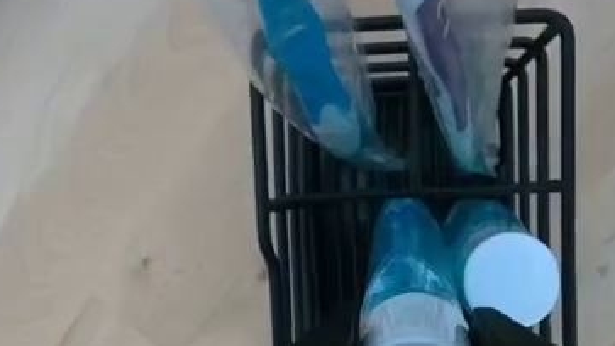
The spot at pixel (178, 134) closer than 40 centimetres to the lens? yes
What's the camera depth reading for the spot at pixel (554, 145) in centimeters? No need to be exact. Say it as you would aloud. twenty-one centimetres
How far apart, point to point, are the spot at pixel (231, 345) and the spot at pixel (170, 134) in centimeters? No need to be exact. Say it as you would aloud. nine centimetres
